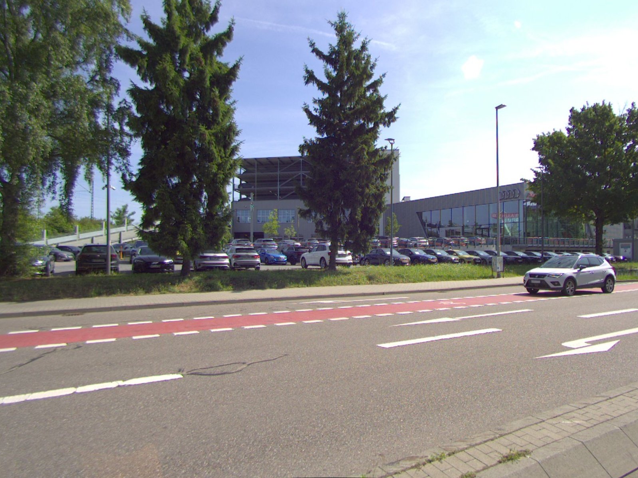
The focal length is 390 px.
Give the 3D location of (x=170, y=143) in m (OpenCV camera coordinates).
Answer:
(-5.50, -3.42, 14.86)

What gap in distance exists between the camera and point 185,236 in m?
15.6

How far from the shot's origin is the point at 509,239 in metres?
58.3

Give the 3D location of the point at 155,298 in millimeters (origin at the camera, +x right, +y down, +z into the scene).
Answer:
(-5185, 1837, 12718)

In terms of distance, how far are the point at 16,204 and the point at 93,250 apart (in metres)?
5.10

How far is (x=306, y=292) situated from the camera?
14.8 m

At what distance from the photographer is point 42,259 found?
17442 mm

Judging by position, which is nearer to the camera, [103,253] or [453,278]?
[103,253]

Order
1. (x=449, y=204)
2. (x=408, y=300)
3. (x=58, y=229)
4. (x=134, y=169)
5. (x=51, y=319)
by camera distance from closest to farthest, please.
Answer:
(x=51, y=319), (x=408, y=300), (x=134, y=169), (x=58, y=229), (x=449, y=204)

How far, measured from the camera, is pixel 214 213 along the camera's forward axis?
16.8 metres

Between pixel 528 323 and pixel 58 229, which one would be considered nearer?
pixel 528 323

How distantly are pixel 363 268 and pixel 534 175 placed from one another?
25.6 metres

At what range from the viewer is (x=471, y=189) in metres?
66.8

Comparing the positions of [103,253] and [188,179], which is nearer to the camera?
[188,179]

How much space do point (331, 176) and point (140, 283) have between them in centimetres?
1015

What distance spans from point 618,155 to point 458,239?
80.5 feet

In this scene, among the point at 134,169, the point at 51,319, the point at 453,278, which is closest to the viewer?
the point at 51,319

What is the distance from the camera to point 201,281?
52.1ft

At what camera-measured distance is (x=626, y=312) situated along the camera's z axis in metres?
9.23

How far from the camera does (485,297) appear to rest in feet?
42.7

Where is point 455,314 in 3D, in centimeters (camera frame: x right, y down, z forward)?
(330, 175, 934)

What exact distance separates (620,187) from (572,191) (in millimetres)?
3273

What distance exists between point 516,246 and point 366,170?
161 ft
